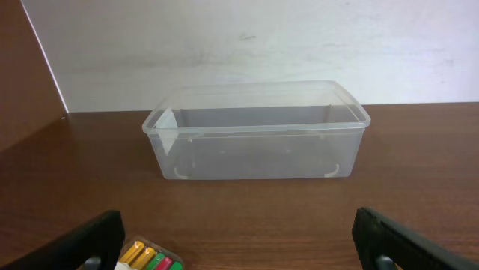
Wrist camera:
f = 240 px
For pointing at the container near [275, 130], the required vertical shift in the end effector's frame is down.
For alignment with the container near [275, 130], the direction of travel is right.
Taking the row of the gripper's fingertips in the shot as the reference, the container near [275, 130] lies above it.
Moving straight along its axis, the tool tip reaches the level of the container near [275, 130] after 22.5 centimetres.
